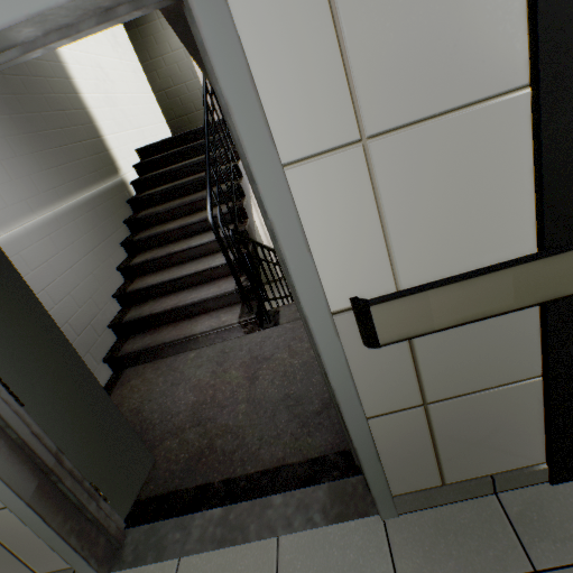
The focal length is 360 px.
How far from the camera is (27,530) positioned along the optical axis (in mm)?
1760

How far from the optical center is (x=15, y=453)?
162cm

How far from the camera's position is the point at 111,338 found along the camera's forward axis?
143 inches

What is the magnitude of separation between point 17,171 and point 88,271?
1030 millimetres

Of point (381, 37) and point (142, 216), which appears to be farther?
point (142, 216)

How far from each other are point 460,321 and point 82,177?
158 inches

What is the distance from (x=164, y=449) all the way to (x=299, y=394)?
0.96 m

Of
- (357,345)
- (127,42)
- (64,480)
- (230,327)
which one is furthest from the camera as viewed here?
(127,42)

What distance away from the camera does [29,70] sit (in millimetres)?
3437

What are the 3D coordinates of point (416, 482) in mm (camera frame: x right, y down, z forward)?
(564, 838, 1599)

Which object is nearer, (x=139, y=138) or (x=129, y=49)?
(x=139, y=138)

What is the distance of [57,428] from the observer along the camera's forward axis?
1855mm

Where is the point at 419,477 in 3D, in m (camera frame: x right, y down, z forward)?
(0.57, 0.81, 1.58)

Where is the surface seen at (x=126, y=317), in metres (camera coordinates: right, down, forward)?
(-1.57, 0.29, 3.65)

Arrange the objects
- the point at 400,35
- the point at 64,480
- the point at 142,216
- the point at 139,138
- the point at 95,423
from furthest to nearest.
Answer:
the point at 139,138 > the point at 142,216 > the point at 95,423 > the point at 64,480 > the point at 400,35

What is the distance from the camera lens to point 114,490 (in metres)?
2.11

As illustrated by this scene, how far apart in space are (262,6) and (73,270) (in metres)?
3.24

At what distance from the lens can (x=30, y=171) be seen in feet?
10.4

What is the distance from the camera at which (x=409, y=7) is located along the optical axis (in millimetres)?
768

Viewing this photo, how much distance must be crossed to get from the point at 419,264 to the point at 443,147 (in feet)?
1.14

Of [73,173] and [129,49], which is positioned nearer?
[73,173]

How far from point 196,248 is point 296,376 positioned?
194 centimetres

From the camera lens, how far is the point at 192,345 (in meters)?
3.39
